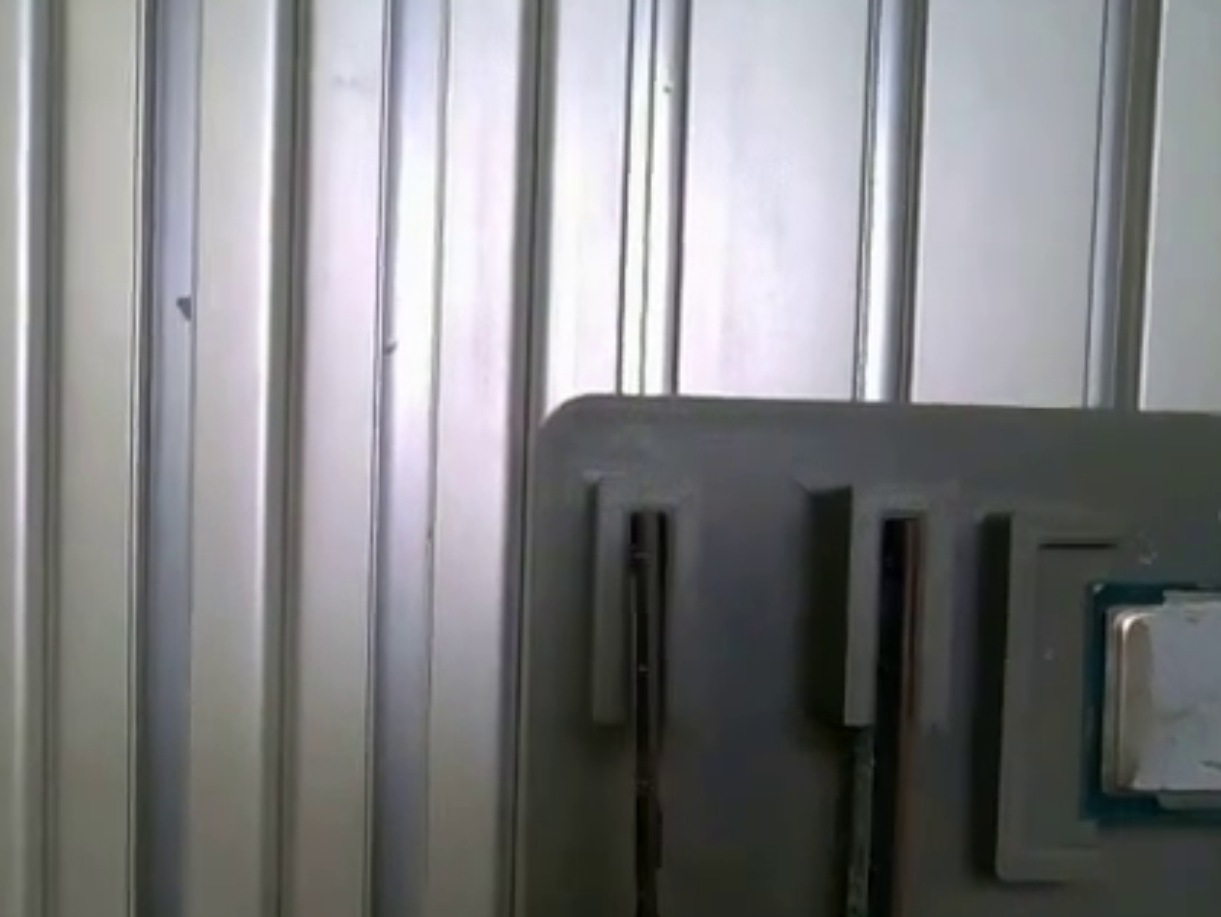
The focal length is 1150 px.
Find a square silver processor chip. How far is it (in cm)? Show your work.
Pixel: (1207, 721)
Endpoints: (1201, 806), (1212, 595)
Size in pixels = √((1212 − 1201)² + (806 − 595)²) = 211 px
True size ≈ 3.3 cm
Distance from the camera = focal length × true size / size in pixels = 1150 × 3.3 / 211 = 18.0 cm
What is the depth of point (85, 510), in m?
0.186
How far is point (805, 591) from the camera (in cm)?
17.8
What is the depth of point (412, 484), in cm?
18.7
